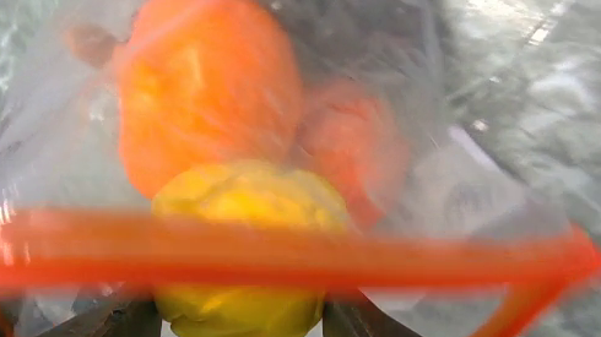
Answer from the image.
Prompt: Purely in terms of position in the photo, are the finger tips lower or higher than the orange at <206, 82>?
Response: Lower

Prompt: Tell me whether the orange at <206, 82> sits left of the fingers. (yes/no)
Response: Yes

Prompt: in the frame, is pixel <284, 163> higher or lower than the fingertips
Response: Higher

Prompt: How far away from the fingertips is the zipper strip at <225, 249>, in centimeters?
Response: Approx. 5.2 cm

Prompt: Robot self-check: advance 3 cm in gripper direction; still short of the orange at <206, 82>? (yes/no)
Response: Yes

